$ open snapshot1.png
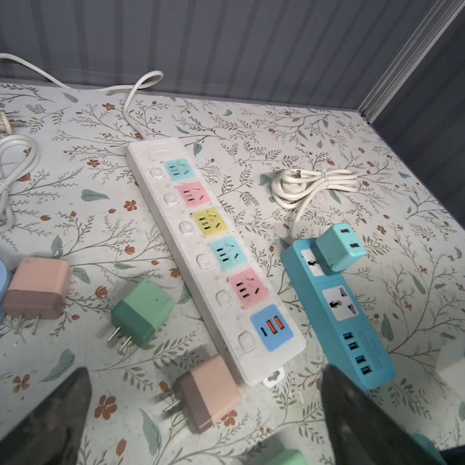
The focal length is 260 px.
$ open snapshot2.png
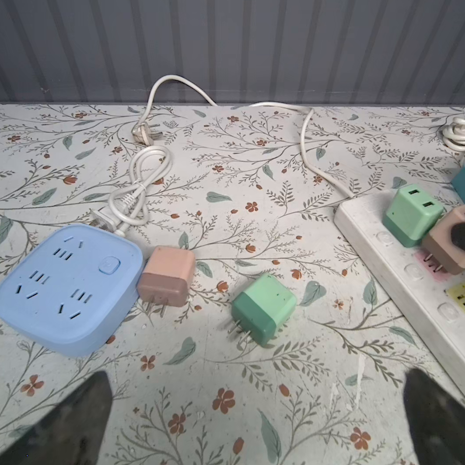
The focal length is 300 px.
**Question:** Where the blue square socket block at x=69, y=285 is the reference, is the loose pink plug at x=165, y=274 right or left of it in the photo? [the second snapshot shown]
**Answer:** right

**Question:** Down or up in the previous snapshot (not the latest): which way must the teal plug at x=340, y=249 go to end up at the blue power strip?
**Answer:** down

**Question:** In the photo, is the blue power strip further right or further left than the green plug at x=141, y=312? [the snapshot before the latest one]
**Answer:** right

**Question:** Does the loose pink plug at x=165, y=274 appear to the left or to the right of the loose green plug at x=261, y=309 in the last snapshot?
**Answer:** left

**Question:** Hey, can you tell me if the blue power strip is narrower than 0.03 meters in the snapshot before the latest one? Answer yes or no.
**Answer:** no

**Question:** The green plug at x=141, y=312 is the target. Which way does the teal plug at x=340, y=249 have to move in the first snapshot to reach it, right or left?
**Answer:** left

